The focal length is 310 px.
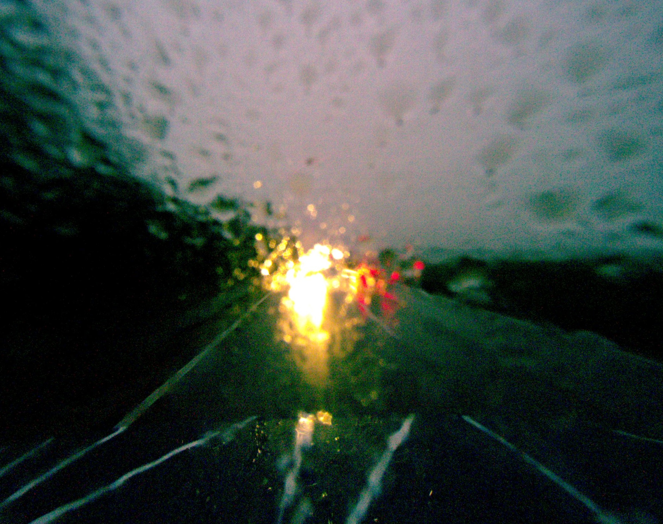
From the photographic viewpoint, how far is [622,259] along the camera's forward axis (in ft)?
5.67

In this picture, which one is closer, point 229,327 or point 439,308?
point 229,327

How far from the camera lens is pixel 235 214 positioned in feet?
93.4

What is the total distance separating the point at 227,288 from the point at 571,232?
18548mm

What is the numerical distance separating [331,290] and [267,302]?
449cm

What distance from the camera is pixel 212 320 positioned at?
357 inches

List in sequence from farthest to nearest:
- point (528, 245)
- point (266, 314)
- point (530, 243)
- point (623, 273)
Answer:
point (623, 273)
point (266, 314)
point (530, 243)
point (528, 245)

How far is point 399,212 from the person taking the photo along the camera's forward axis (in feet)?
8.66

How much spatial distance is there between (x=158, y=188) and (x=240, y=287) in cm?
833

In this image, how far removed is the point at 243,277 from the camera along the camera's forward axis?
97.3 ft

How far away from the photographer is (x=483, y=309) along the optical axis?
11118 mm

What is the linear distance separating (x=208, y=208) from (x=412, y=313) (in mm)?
26520

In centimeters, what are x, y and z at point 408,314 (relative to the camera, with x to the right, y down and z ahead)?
(220, 154, 928)

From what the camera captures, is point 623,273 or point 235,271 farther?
point 623,273

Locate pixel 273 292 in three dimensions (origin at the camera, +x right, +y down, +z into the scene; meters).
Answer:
(-2.82, 1.47, 14.57)

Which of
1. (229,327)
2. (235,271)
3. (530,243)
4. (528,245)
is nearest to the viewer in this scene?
(528,245)

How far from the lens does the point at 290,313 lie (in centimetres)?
925

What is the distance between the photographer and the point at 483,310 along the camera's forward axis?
11.0 meters

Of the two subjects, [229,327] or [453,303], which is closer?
[229,327]

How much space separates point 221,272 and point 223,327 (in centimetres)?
2011

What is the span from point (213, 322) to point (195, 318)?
1269mm

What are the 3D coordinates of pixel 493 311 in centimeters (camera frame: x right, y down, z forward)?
(539, 167, 1087)

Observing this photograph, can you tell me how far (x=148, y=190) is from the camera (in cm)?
1114
